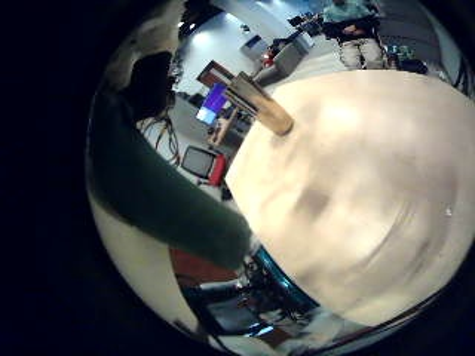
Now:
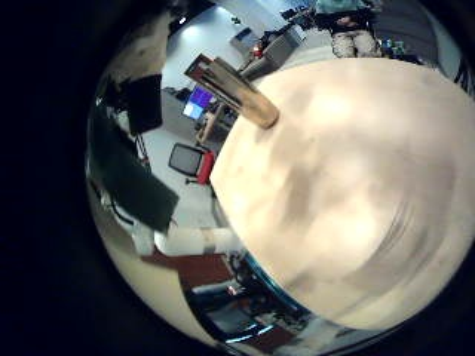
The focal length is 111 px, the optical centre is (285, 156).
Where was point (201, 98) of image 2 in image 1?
[214, 104]
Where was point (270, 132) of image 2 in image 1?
[285, 139]
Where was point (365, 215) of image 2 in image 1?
[370, 216]
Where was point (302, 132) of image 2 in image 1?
[313, 140]
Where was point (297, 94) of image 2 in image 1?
[310, 104]
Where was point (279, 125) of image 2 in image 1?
[293, 133]
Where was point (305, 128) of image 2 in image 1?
[317, 136]
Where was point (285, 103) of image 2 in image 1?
[299, 112]
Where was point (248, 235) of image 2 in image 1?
[261, 233]
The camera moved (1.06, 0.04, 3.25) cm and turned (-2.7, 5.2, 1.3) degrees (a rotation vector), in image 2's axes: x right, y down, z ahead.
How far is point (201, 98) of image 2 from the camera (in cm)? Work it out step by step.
In image 1: (214, 104)
Lens distortion: too large to triangulate
Estimated depth ≈ 143.4 cm
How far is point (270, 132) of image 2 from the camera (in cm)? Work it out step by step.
In image 1: (285, 139)
Lens distortion: small
With the camera's turn undone = (285, 139) rotated by (2.7, -5.2, -1.3) degrees = (274, 134)
Shift in x = 274 - 270 = 4 px, too small to triangulate
Estimated depth ≈ 38.6 cm
